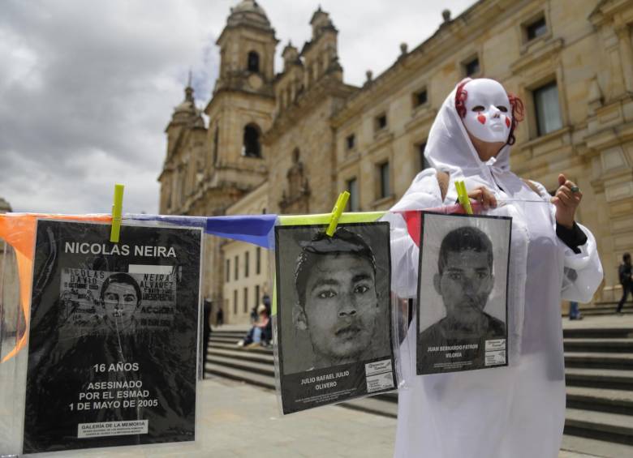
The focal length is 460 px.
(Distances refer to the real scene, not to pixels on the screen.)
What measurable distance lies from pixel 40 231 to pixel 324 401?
131 cm

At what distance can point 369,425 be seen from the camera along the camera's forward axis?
19.4 feet

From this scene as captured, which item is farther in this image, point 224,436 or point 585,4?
point 585,4

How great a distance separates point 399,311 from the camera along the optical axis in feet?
6.91

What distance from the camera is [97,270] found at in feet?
5.92

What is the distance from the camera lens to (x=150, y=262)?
1879mm

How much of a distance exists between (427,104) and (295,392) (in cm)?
1741

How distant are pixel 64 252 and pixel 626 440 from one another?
508 cm

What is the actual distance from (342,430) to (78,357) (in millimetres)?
4525

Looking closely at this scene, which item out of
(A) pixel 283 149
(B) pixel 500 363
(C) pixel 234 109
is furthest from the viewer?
(C) pixel 234 109

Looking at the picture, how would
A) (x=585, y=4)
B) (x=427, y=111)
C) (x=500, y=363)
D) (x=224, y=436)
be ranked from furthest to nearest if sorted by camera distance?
(x=427, y=111), (x=585, y=4), (x=224, y=436), (x=500, y=363)

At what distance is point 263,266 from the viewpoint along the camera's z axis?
32.4 metres

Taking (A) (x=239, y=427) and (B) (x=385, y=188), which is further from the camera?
(B) (x=385, y=188)

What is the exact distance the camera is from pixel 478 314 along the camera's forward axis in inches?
83.4

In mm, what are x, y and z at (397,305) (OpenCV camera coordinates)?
(372, 351, 2105)

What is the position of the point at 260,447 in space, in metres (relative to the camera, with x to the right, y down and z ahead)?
(-0.59, 2.33, 4.86)

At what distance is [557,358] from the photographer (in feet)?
7.14

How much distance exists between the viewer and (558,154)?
12.9 metres

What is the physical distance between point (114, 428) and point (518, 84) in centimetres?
1522

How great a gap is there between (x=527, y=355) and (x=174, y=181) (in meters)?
66.2

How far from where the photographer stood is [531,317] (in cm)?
220

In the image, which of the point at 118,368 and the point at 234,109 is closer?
the point at 118,368

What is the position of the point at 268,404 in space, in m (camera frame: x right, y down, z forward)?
(-0.81, 2.94, 7.63)
